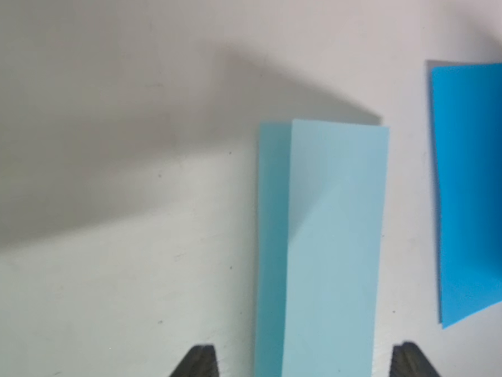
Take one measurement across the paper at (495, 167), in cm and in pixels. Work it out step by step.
Actual size ≈ 11.6 cm
Edges: (495, 64), (497, 302)
Apparent size = √((497 − 495)² + (302 − 64)²) = 238 px
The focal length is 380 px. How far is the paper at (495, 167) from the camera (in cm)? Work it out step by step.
Depth = focal length × actual size ÷ apparent size = 380 × 11.6 ÷ 238 = 18.5 cm
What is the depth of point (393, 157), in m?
0.163
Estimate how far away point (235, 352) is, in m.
0.141
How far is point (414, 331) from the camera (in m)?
0.176
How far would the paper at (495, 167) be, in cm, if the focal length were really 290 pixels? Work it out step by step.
Depth = focal length × actual size ÷ apparent size = 290 × 11.6 ÷ 238 = 14.1 cm
